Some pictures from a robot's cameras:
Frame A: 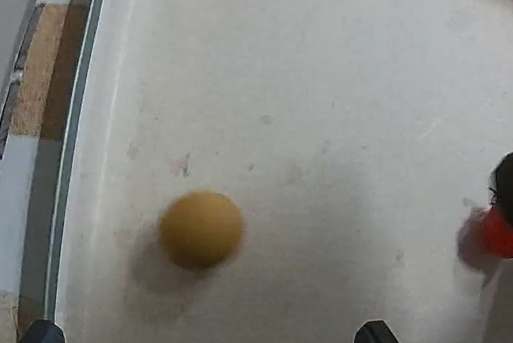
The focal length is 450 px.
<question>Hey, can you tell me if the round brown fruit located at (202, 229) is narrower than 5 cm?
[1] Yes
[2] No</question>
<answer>[1]</answer>
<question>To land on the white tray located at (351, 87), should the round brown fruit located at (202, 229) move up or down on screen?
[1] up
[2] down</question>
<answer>[1]</answer>
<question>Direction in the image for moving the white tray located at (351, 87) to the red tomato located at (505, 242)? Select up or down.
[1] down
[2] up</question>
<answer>[1]</answer>
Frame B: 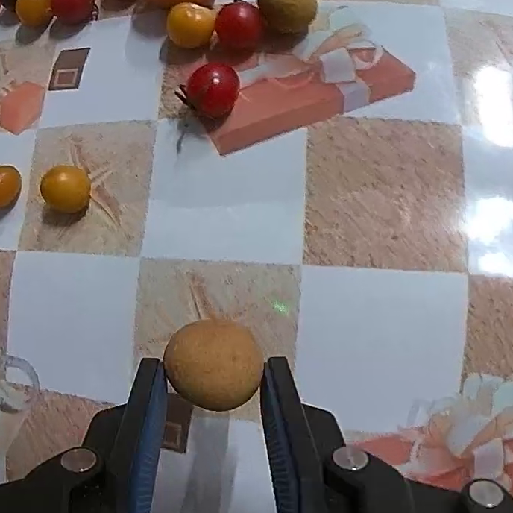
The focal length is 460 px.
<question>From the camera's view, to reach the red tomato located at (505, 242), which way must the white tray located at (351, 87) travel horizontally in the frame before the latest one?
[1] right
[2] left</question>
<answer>[1]</answer>
